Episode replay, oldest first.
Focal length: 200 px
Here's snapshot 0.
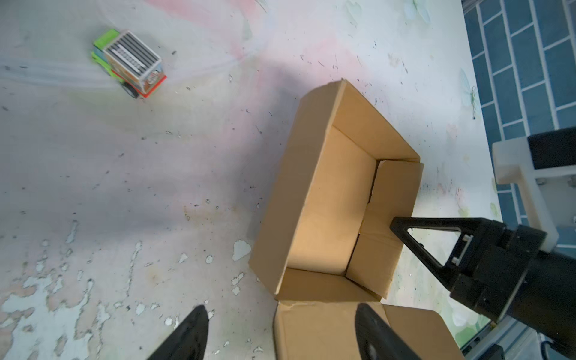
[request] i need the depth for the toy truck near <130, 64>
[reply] 0.154 m
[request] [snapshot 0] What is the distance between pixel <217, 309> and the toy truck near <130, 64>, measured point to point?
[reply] 0.208 m
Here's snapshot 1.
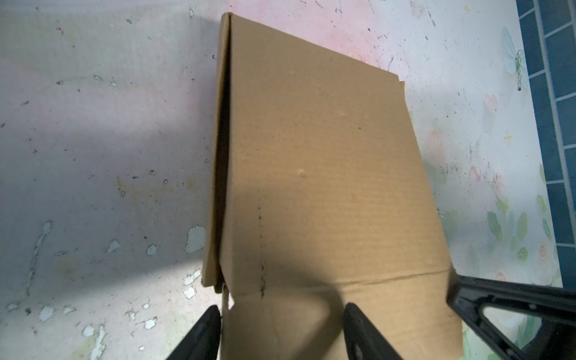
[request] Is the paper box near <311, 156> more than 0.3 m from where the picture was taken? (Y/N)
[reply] N
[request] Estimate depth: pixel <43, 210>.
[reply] 0.130 m
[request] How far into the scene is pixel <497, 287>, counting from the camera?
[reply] 0.130 m
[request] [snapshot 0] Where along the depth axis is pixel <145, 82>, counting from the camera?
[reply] 0.162 m
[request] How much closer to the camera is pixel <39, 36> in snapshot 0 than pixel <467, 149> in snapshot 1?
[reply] 0.144 m
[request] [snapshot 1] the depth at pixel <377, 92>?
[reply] 0.156 m
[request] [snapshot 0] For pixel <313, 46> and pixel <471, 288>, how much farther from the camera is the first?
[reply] 0.130 m
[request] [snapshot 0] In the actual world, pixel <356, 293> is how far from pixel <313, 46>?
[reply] 0.305 m
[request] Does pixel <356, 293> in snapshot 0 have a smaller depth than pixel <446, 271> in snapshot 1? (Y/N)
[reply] N
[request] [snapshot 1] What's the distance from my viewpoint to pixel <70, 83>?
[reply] 0.140 m
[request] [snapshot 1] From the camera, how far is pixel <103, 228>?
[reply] 0.140 m
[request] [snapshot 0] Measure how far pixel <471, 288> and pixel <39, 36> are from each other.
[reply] 0.383 m
